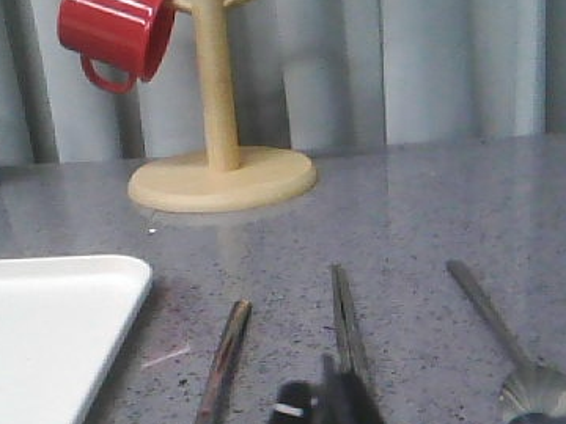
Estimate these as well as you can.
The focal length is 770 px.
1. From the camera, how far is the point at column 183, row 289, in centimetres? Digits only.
43.5
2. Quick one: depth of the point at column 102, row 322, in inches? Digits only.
15.7
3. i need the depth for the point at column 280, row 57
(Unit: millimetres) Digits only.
701
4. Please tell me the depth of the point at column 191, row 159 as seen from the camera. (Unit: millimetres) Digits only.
665
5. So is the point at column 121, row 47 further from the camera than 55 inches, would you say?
no
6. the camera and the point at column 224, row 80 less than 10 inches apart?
no
